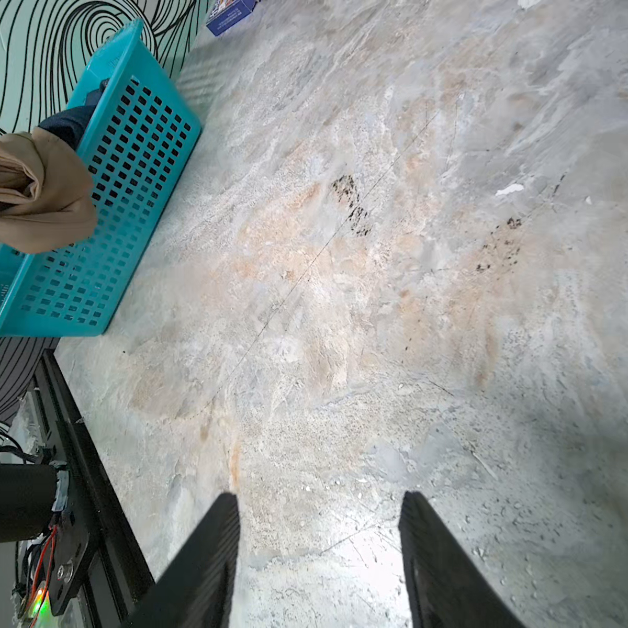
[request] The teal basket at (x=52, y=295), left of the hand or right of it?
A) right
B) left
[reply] B
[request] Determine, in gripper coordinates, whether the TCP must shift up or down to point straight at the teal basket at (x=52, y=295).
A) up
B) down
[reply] B
